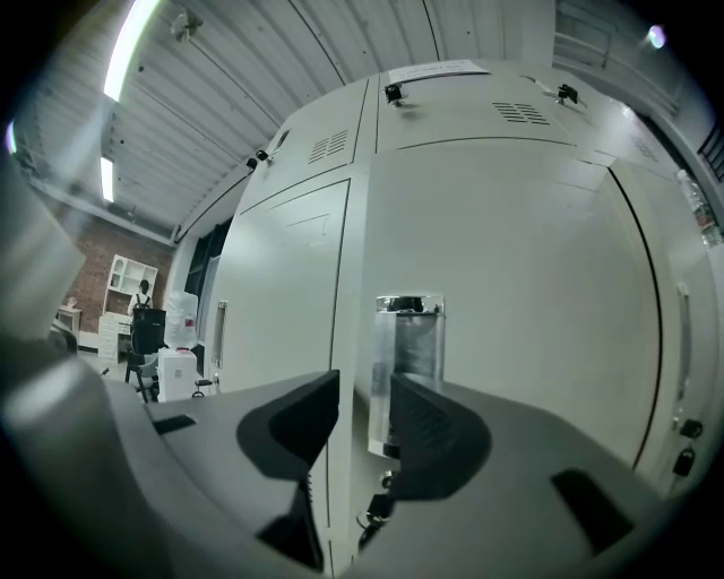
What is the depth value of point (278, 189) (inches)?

9.6 in

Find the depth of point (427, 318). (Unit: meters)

0.118 m

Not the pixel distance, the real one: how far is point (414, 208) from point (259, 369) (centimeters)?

23.5 cm

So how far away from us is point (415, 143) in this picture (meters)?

0.159 m

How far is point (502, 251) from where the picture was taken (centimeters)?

10.3 cm

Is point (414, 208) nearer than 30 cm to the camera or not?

yes

